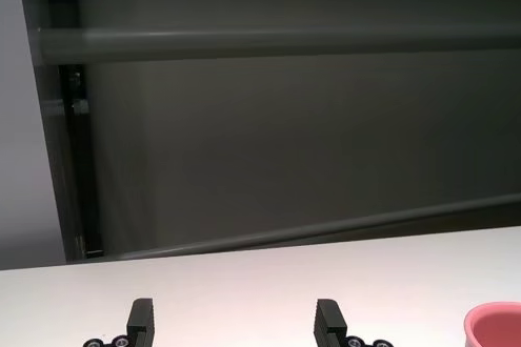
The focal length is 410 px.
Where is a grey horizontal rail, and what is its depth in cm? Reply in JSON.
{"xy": [92, 44], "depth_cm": 54.8}
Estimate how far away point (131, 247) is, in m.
0.907
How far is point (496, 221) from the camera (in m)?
1.116
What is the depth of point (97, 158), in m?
0.841
